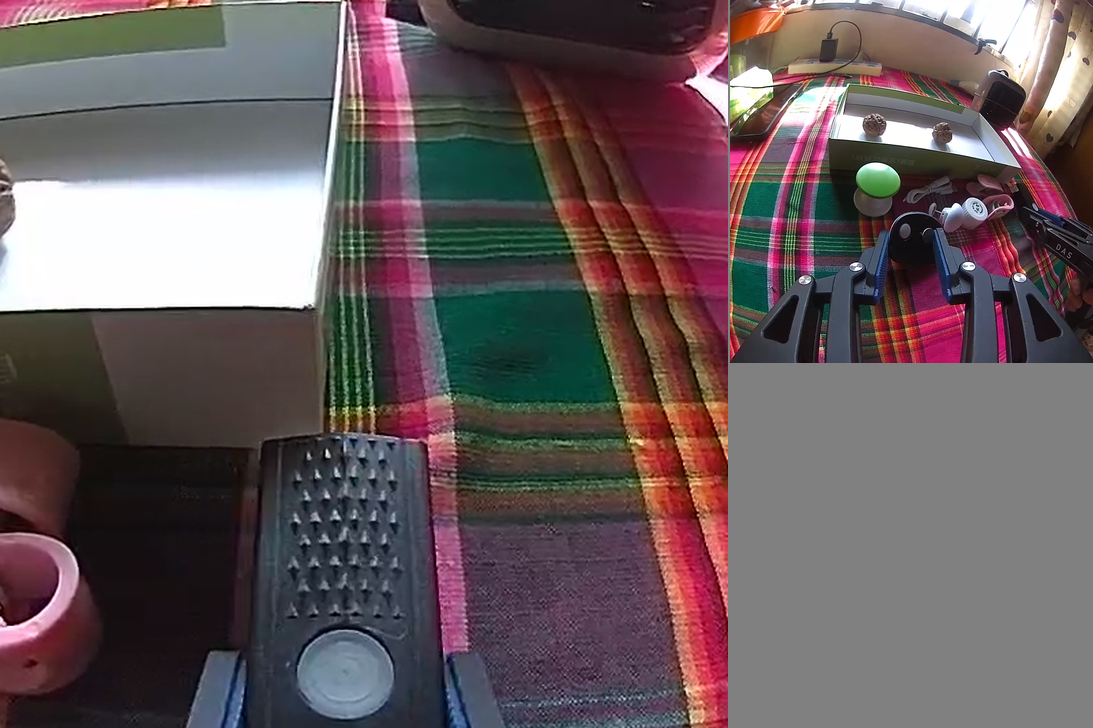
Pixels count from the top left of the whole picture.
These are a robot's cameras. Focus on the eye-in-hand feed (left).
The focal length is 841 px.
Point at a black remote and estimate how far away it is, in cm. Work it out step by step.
Position in the image: (342, 631)
Edge pixels: (249, 642), (441, 649)
Size in the image = sqrt((441 - 249)**2 + (649 - 642)**2) = 192 px
True size ~ 2.6 cm
Depth = focal length * true size / size in the image = 841 * 2.6 / 192 = 11.4 cm
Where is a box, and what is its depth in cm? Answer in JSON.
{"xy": [206, 358], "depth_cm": 14.1}
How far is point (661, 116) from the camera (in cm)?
25.3
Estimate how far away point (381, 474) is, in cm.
13.1
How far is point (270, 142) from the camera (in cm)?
23.2
